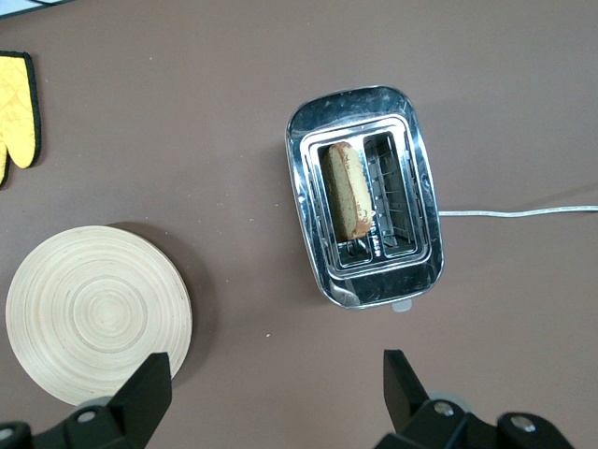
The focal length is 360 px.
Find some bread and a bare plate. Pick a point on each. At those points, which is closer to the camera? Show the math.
Bread: pixel (349, 200), depth ≈ 38.2 cm
Bare plate: pixel (98, 299), depth ≈ 58.9 cm
Depths: 38.2 < 58.9
Closer: bread
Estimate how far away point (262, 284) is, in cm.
60.4
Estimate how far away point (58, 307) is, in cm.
59.9
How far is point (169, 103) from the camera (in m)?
0.588
